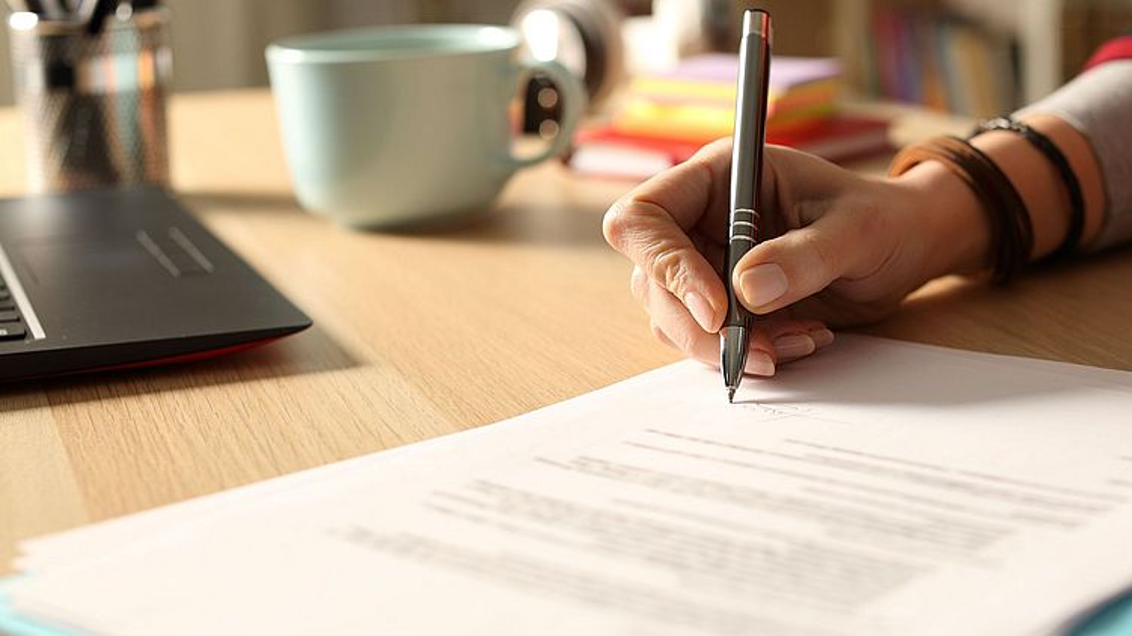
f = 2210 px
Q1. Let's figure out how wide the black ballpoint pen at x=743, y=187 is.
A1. About 10 mm

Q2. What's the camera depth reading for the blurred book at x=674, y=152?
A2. About 1044 mm

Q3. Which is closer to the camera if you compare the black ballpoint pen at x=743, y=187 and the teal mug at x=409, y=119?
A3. The black ballpoint pen

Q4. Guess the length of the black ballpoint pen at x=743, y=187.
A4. About 131 mm

